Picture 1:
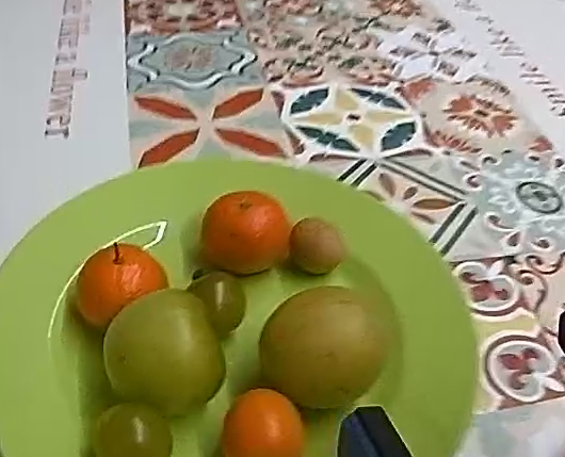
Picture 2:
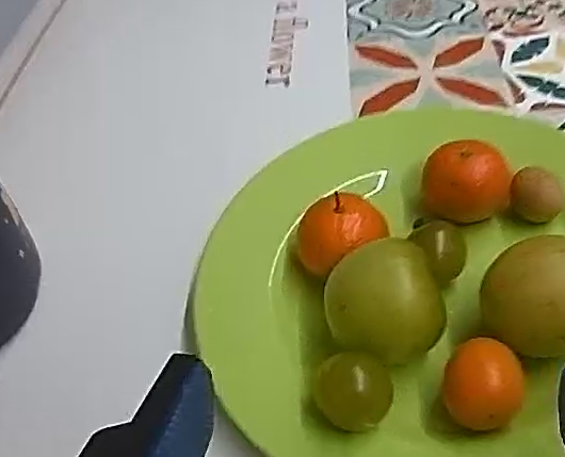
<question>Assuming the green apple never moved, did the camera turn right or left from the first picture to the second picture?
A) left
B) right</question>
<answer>A)</answer>
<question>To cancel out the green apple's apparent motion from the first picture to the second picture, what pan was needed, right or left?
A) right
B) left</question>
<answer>A)</answer>
